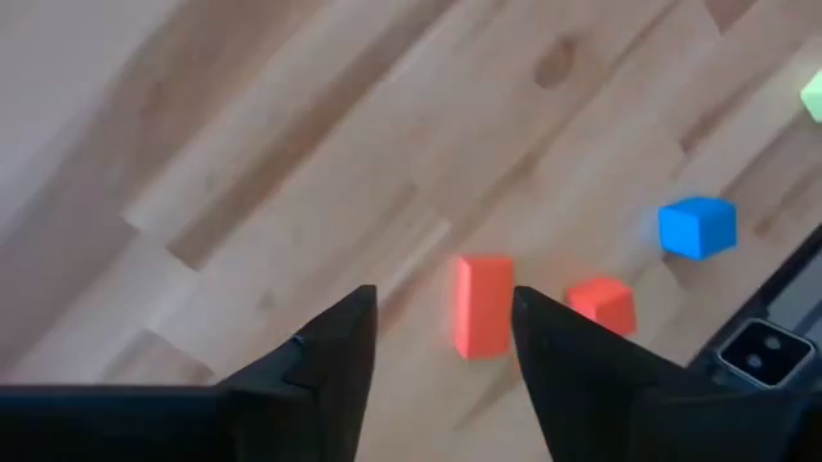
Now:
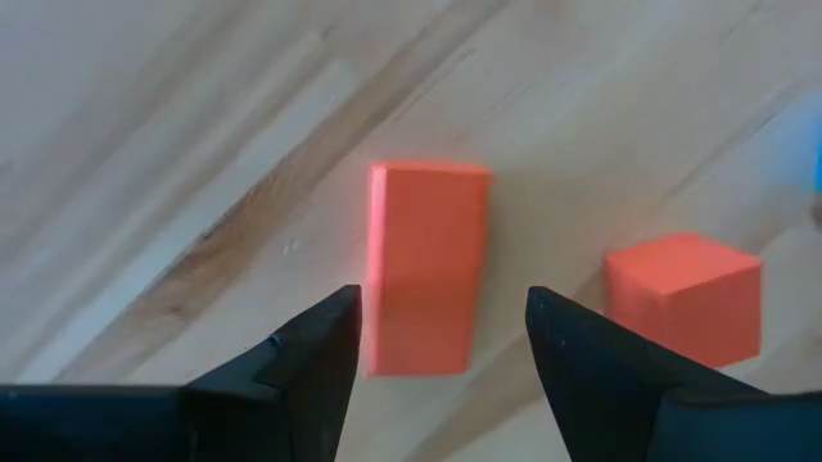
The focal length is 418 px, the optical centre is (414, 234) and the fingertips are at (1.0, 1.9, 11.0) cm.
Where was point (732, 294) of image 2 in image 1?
[618, 308]
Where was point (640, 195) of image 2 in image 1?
[579, 261]
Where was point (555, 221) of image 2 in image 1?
[542, 277]
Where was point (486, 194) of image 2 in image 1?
[511, 268]
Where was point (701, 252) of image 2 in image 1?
[606, 288]
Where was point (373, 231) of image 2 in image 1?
[463, 293]
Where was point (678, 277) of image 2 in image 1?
[596, 302]
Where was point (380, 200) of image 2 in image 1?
[464, 277]
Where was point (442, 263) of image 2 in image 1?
[495, 304]
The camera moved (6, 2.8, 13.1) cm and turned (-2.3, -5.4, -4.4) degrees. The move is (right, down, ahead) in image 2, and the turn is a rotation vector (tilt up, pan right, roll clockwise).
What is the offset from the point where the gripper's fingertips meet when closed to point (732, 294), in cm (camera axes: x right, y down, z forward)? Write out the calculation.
Same point in image 1: (618, 308)
Lens distortion: small
With the camera's turn undone = (618, 308) rotated by (2.3, 5.4, 4.4) degrees = (661, 312)
Disparity in x = 661 - 732 = -71 px
Pixels from centre = 661 - 414 = 247 px
Depth = (focal length * move right - pixels from centre * move ahead) / disparity = (418 * 6 - 247 * 13.1) / (-71) = (2508 - 3235.7) / (-71) = -727.7 / (-71) = 10.2 cm
Right of the camera ~ 7.9 cm
Down from the camera ~ 1.5 cm
Offset = (right, down, depth) - fingertips = (7.9, 1.5, 10.2) - (1.0, 1.9, 11.0) = (6.9, -0.4, -0.8) cm
Between the fingers? no
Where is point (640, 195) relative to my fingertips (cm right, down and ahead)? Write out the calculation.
Same point in image 1: (579, 261)
Lens distortion: small
With the camera's turn undone = (579, 261) rotated by (2.3, 5.4, 4.4) degrees = (624, 260)
Disparity in y = 260 - 195 = 65 px
Pixels from centre = 260 - 234 = 26 px
Depth = (focal length * move down - pixels from centre * move ahead) / disparity = (418 * 2.8 - 26 * 13.1) / 65 = (1170.4 - 340.6) / 65 = 829.8 / 65 = 12.8 cm
Right of the camera = (x - centre x) * depth / focal length = (640 - 414) * 12.8 / 418 = 6.9 cm
Down from the camera = (y - centre y) * depth / focal length = (195 - 234) * 12.8 / 418 = -1.2 cm
Offset = (right, down, depth) - fingertips = (6.9, -1.2, 12.8) - (1.0, 1.9, 11.0) = (5.9, -3.1, 1.8) cm
Between the fingers? no
